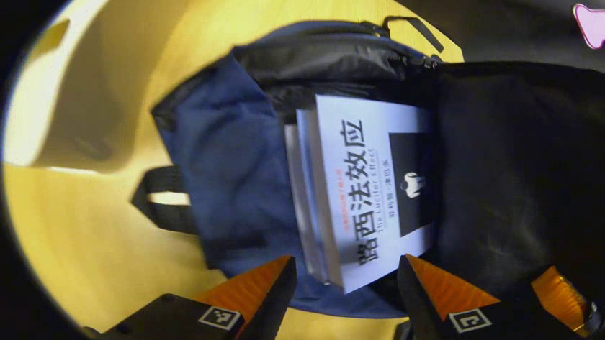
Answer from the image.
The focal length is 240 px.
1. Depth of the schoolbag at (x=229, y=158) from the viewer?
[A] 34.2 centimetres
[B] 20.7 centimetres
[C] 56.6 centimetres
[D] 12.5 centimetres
[B] 20.7 centimetres
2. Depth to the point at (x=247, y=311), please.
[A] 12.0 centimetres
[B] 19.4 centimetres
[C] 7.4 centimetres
[C] 7.4 centimetres
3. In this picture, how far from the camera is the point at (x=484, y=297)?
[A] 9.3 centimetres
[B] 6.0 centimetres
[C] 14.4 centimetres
[B] 6.0 centimetres
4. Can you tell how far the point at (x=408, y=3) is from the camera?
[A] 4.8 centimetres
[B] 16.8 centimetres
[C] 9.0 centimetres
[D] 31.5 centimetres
[D] 31.5 centimetres
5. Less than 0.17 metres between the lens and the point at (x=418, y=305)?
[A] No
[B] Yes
[B] Yes
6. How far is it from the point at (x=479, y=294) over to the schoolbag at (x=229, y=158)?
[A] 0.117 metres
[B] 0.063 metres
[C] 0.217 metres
[C] 0.217 metres
